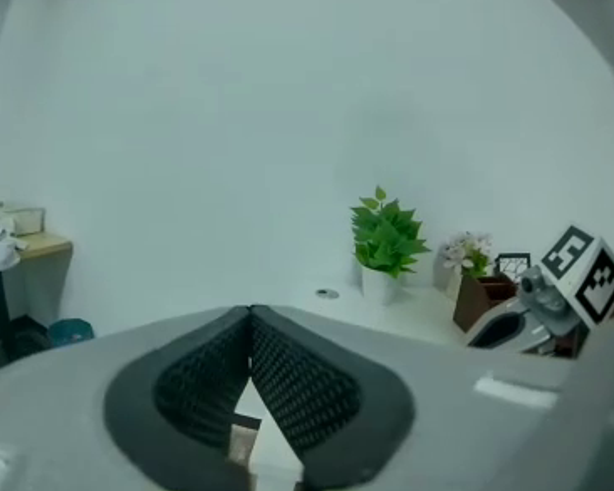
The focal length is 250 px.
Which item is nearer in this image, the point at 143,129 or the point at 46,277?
the point at 143,129

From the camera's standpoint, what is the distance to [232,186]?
81.9 centimetres

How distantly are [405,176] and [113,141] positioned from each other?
1.152 metres

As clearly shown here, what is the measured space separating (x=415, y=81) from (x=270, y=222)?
0.668 metres

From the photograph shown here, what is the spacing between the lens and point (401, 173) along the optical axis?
774 millimetres

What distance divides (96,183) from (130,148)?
0.258m

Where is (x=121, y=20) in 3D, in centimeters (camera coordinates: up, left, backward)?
(102.8, 83.3, -66.5)

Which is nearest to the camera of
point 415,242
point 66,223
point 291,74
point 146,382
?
point 146,382

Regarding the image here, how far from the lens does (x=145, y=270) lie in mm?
926

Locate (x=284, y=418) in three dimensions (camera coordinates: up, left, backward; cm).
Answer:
(-6.3, 0.6, -8.8)

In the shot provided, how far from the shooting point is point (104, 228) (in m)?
0.903

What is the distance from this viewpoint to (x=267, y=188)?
2.663 ft

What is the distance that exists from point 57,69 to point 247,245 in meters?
1.451

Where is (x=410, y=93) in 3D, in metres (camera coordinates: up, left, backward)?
(0.466, -0.354, -0.712)

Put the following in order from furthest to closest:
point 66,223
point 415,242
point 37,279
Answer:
point 37,279 > point 66,223 > point 415,242

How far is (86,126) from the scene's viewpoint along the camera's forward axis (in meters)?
0.794

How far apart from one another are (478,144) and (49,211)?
1.941 metres

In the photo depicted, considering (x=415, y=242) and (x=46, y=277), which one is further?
(x=46, y=277)

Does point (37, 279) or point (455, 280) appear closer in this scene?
point (455, 280)

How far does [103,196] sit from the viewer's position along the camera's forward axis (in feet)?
2.845

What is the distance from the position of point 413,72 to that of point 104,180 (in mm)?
1287

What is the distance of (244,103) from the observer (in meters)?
0.750

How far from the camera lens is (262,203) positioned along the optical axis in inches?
32.43
